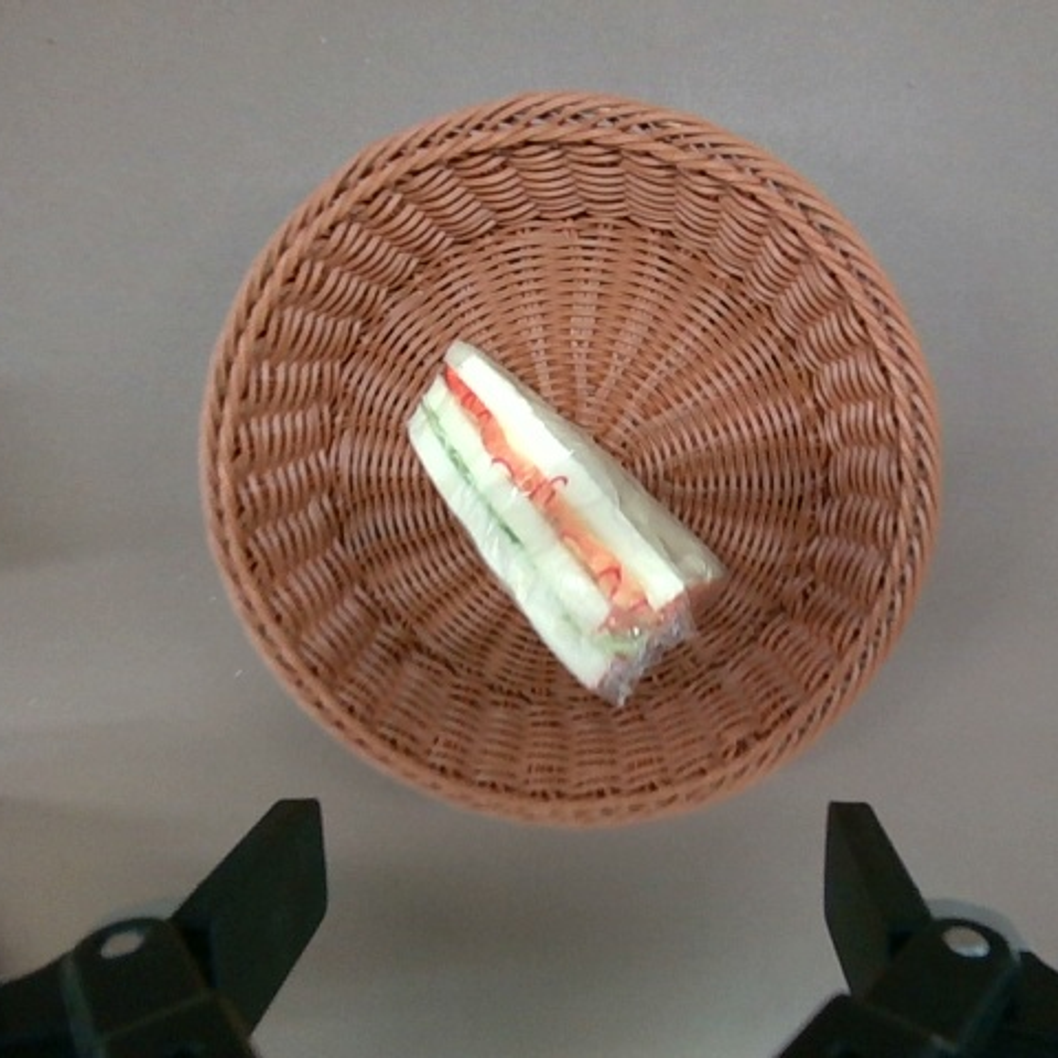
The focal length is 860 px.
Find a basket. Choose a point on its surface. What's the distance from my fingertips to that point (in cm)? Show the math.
Where the fingertips would meet: pixel (581, 814), depth ≈ 16.3 cm
Basket: pixel (631, 254), depth ≈ 35.5 cm
Forward = object depth - fingertip depth = 35.5 - 16.3 = 19.2 cm
Right of the fingertips ≈ 0.6 cm
Down from the fingertips ≈ -17.1 cm
Straight-line distance = √(forward² + right² + down²) = √(19.2² + 0.6² + (-17.1)²) = 25.7 cm
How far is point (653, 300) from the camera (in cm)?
35.8
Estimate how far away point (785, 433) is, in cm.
37.5
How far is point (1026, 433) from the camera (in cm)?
38.8
